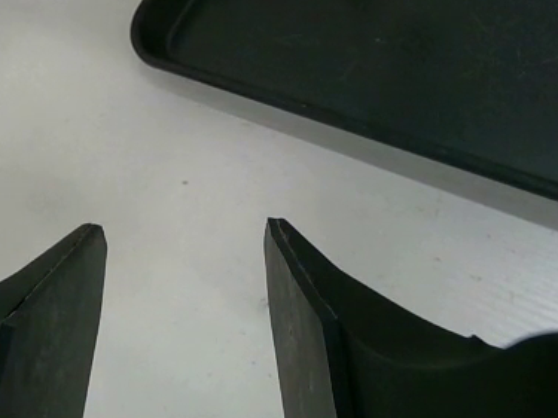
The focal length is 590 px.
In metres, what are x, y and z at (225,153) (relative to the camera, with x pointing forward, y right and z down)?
(0.336, -0.031, -0.032)

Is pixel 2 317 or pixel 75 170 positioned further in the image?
pixel 75 170

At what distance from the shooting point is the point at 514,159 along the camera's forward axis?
0.936 feet

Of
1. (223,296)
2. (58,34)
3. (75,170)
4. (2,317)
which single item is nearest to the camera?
(2,317)

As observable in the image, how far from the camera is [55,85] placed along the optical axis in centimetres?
40.1

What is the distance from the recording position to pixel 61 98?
394 millimetres

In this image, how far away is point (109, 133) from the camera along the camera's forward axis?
0.369 meters

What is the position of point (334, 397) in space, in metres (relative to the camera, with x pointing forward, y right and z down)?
(0.074, 0.006, 0.023)

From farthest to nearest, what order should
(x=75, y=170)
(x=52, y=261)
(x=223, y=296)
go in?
(x=75, y=170), (x=223, y=296), (x=52, y=261)

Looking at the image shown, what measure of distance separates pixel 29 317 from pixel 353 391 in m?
0.049

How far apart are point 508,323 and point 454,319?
0.83 inches

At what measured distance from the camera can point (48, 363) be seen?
0.308 feet

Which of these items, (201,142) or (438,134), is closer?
(438,134)

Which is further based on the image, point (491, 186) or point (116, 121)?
point (116, 121)

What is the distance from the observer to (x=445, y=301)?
274 millimetres

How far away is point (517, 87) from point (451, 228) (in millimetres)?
79

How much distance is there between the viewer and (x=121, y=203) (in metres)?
0.346

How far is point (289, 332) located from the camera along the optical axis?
110mm

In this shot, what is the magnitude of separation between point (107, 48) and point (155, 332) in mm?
208

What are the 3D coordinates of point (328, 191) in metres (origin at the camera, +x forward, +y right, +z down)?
(0.310, 0.025, -0.010)

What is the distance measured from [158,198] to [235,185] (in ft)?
0.158

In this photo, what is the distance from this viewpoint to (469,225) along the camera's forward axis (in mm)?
283

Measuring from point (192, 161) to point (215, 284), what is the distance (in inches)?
3.02
